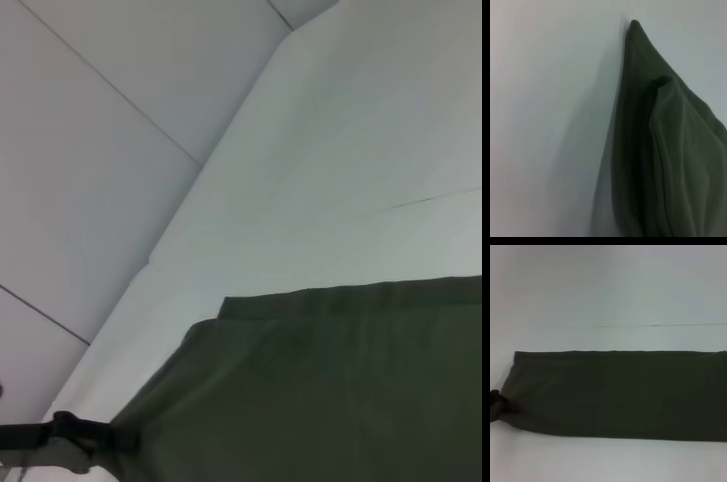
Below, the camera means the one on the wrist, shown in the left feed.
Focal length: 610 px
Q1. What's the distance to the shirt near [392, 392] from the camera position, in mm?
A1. 427 millimeters

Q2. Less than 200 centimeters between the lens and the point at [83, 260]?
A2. yes

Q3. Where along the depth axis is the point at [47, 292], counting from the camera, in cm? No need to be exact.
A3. 99 centimeters

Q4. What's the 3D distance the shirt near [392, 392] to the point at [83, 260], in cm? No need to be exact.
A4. 71 centimeters

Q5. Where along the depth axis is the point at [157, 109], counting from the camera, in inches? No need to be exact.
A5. 44 inches

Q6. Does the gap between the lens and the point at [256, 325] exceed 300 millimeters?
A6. yes

